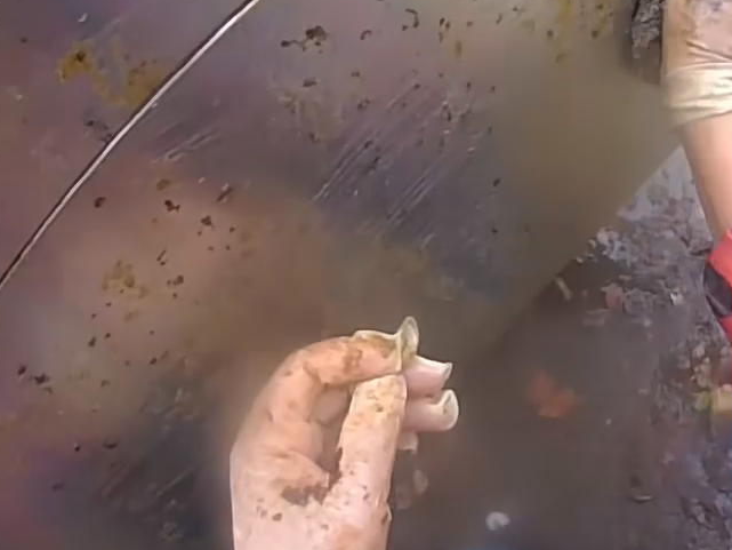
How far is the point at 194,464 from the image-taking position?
326 millimetres

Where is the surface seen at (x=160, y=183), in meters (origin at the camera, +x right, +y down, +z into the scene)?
(-0.071, -0.030, 0.230)

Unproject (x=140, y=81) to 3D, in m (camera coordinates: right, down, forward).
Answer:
(-0.072, -0.059, 0.203)

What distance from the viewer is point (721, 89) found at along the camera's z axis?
0.929ft

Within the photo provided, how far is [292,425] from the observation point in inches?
9.95

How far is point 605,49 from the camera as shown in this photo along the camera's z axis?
1.089ft

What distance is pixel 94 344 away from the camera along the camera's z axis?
0.250m

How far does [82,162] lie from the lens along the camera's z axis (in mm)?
206

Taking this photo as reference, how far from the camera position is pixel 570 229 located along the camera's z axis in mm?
414

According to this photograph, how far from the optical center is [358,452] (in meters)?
0.247

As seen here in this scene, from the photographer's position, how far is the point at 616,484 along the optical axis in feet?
2.463

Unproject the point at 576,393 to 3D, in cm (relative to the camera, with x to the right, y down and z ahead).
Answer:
(25.4, 14.6, 81.6)
